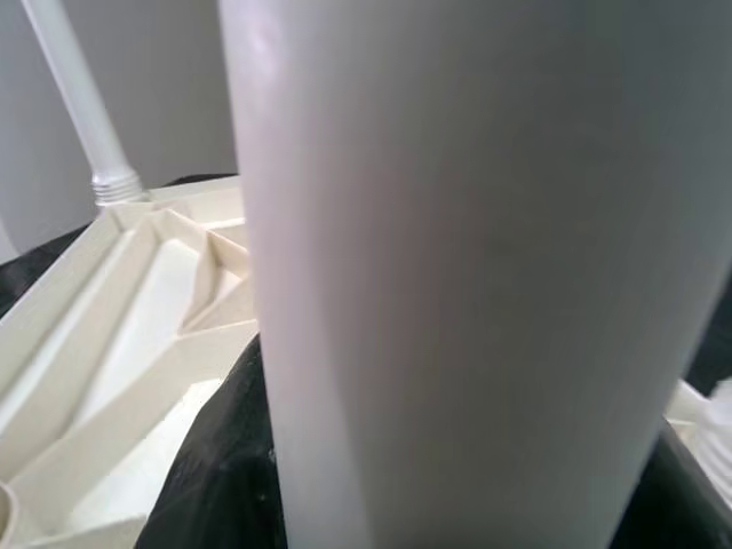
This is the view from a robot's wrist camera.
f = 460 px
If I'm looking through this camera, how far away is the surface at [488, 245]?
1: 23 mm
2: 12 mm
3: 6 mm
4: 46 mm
4
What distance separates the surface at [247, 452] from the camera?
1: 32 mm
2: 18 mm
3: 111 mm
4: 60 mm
4
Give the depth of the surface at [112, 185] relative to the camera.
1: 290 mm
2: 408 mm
2
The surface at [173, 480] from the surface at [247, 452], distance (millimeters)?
10 mm
